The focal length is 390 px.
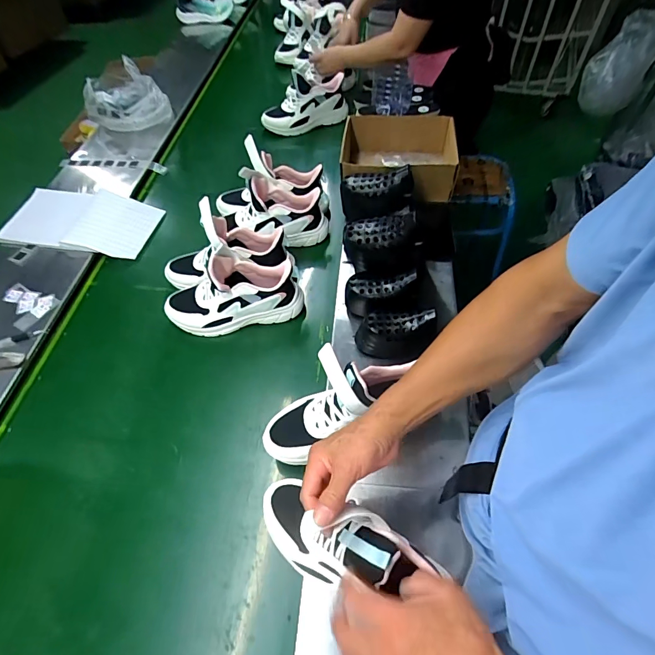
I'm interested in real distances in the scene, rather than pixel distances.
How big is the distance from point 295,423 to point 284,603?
23.6 cm

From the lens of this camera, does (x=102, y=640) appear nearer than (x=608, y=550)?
No

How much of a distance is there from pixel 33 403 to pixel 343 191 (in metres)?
0.72

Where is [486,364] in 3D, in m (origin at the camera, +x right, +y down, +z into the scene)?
(0.166, 0.039, 0.404)

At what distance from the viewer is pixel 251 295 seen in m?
0.72

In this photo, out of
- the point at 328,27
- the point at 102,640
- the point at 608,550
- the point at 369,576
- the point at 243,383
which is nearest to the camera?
the point at 608,550

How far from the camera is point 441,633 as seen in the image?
0.31m

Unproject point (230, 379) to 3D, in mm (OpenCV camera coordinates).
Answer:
(-180, 98, 720)

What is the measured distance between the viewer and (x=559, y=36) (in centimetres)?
202.6

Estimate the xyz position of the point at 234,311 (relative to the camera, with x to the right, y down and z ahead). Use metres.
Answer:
(-0.179, -0.031, 0.739)

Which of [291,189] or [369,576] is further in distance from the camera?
[291,189]

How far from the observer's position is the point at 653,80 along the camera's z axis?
1685 millimetres

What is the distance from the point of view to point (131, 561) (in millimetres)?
562

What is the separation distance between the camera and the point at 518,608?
32.1cm

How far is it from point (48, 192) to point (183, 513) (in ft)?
2.92

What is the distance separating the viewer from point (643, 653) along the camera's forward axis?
0.731 ft

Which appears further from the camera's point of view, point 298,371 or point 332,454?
point 298,371

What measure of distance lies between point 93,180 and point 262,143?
49.1 centimetres

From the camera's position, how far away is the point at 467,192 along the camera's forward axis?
1.20 metres

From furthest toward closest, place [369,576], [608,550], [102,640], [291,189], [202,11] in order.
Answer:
[202,11], [291,189], [102,640], [369,576], [608,550]

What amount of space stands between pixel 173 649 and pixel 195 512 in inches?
6.36

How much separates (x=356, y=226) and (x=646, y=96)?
1920mm

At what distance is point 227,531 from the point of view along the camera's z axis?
0.57m
